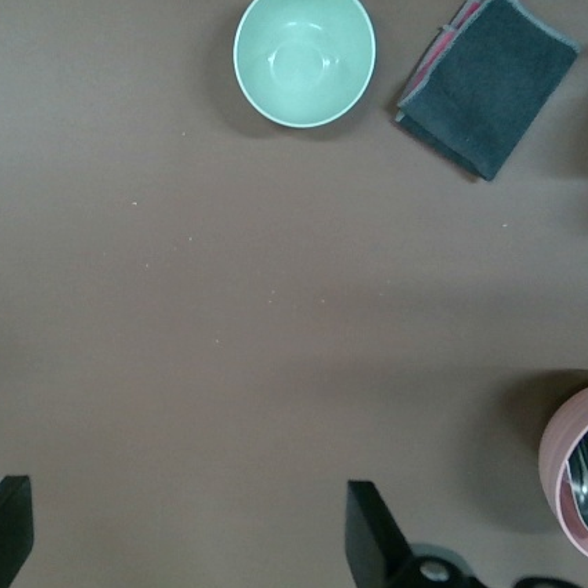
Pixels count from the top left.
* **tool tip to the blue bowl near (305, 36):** 447 mm.
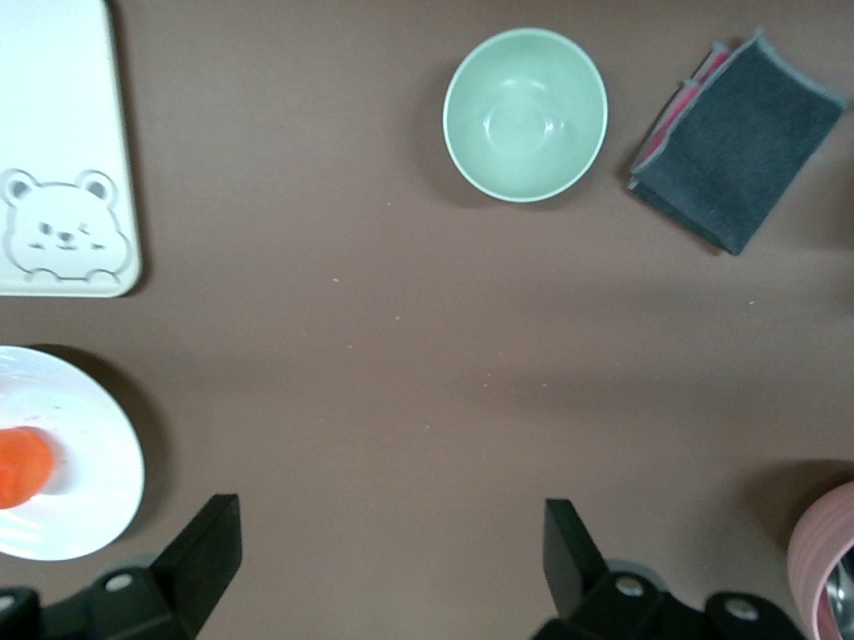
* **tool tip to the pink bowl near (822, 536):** 450 mm.
